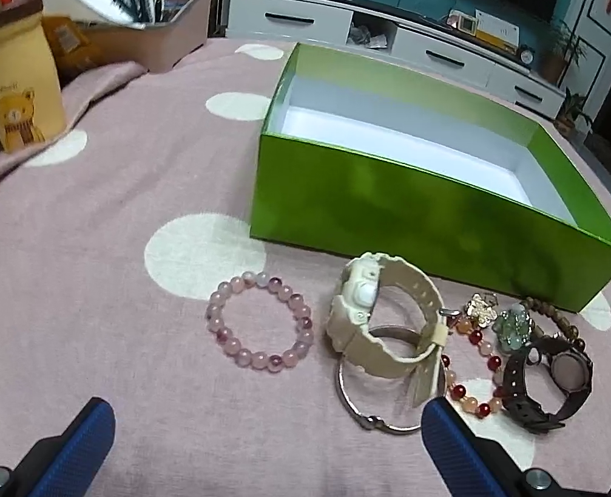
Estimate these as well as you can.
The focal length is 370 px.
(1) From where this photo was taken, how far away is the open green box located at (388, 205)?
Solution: 20.1 cm
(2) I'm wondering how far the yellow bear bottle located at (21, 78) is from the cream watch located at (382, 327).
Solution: 32.8 cm
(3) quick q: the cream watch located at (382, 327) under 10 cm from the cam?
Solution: nope
